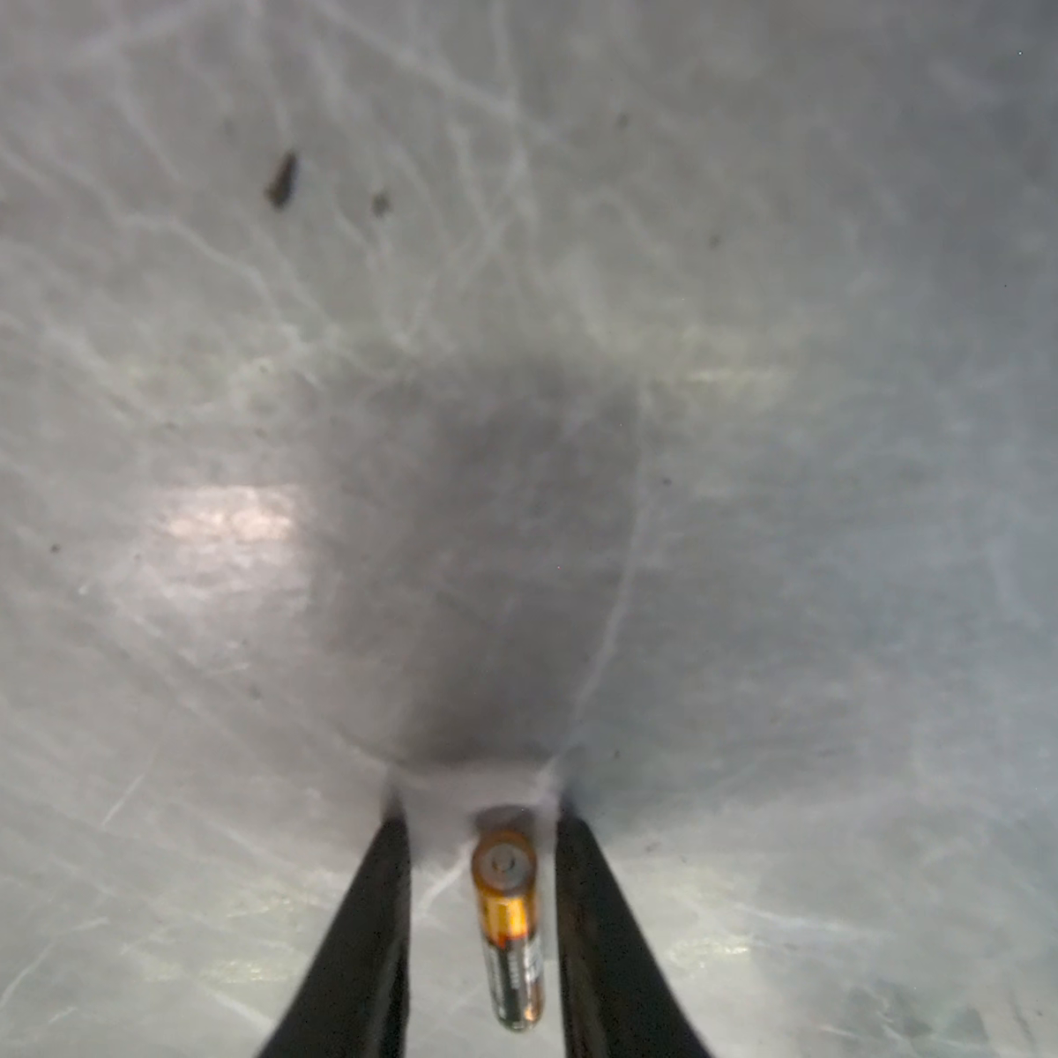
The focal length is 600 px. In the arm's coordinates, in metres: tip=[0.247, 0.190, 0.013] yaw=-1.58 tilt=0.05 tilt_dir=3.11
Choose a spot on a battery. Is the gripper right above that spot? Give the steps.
Battery: pixel (506, 857)
Going straight down, the gripper lands at: (487, 851)
Error right in the picture ≈ 0.003 m
Error up in the picture ≈ -0.002 m
Picture right, in the arm's axes = (cos(yaw), sin(yaw)) = (cos(-1.58), sin(-1.58)) = (-0.009, -1.000)
Picture up, in the arm's axes = (-sin(yaw), cos(yaw)) = (1.000, -0.009)
Move = error right × picture right + error up × picture up = 0.003 × (-0.009, -1.000) + (-0.002) × (1.000, -0.009) = (-0.002, -0.003) m
Target = tip + move = (0.247, 0.190) + (-0.002, -0.003) = (0.245, 0.187) m
Distance to move = √((-0.002)² + (-0.003)²) = 0.004 m
Lined up (within 0.02 m)? 0.004 < 0.02, so yes
